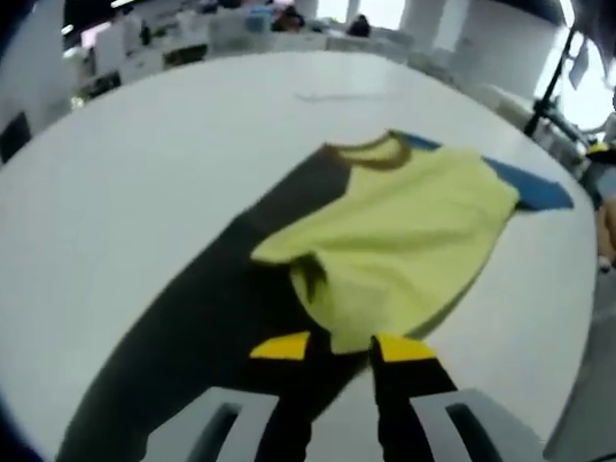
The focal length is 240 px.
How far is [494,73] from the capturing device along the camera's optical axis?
2.71m

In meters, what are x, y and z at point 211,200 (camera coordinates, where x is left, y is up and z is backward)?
(0.092, 0.029, -0.217)

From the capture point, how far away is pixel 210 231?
19.3 centimetres

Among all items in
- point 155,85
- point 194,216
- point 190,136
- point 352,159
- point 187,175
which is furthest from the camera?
point 155,85

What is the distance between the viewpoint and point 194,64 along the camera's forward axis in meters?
0.64

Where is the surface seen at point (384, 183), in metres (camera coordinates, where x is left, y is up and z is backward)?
(-0.079, 0.049, -0.241)

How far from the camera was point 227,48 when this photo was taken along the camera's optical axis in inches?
51.93

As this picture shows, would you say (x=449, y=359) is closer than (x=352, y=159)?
Yes

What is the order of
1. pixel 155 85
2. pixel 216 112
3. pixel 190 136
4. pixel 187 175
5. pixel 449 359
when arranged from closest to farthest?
pixel 449 359 → pixel 187 175 → pixel 190 136 → pixel 216 112 → pixel 155 85

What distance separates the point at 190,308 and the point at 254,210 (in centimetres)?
9.9

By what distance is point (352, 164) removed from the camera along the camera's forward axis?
26.1 centimetres

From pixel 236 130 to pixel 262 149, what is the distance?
0.07 metres

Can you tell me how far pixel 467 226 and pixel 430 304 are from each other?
11.3 cm

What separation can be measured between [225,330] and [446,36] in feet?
15.51

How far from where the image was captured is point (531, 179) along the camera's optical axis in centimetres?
32.2

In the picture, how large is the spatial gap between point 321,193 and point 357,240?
0.214 ft

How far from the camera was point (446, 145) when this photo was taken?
34.6 centimetres

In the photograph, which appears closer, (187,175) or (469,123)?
(187,175)

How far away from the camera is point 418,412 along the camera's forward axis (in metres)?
0.05

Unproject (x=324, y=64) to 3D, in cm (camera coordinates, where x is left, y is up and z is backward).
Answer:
(-3.3, 52.3, -64.0)

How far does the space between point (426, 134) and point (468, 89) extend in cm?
480.8

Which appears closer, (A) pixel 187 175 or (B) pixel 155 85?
(A) pixel 187 175

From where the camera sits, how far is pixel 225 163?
256mm
